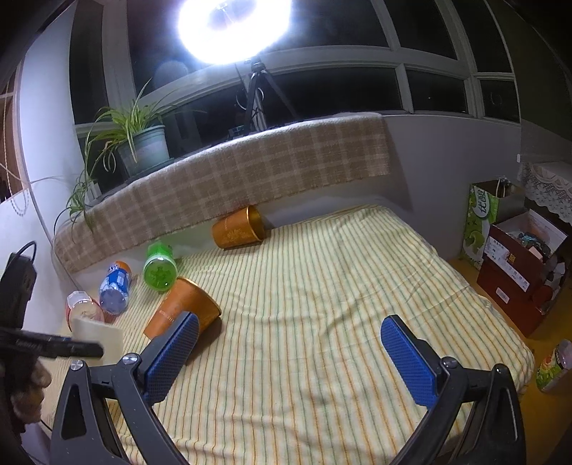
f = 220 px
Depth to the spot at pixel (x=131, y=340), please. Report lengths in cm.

Roughly 25.6 centimeters.

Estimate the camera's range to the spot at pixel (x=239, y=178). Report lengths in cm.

It's about 38.8 centimeters away.

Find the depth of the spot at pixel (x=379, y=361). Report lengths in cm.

I'd say 17.0 centimeters.

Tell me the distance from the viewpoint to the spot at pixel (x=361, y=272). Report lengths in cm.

Maybe 27.8 centimeters.

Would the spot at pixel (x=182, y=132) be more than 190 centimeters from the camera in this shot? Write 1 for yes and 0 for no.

0

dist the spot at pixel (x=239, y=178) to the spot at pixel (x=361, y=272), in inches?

Roughly 10.7 inches.

